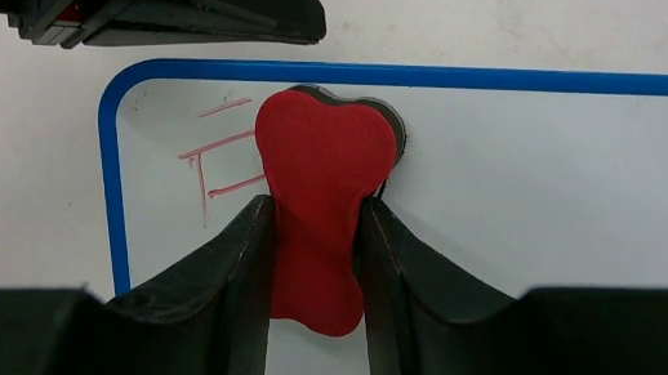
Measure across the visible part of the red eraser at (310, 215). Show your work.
Actual size ≈ 6.3 cm
Edges: (286, 318), (339, 96)
Size in pixels = √((339 − 286)² + (318 − 96)²) = 228 px
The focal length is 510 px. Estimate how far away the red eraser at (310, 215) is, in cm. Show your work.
Depth = focal length × actual size ÷ size in pixels = 510 × 6.3 ÷ 228 = 14.1 cm
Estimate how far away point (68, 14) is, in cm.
13.5
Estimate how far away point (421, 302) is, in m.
0.07
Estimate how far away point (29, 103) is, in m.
0.32
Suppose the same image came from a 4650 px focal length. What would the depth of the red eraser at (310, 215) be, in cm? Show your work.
Depth = focal length × actual size ÷ size in pixels = 4650 × 6.3 ÷ 228 = 128.5 cm
